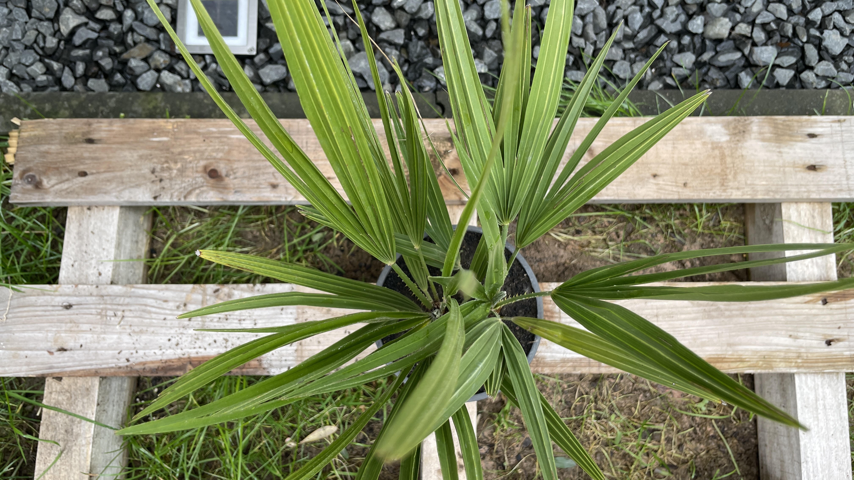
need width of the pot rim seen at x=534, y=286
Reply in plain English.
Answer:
The pot rim seen at x=534, y=286 measures 16.9 cm across.
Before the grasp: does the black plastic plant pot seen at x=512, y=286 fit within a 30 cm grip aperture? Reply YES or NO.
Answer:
YES.
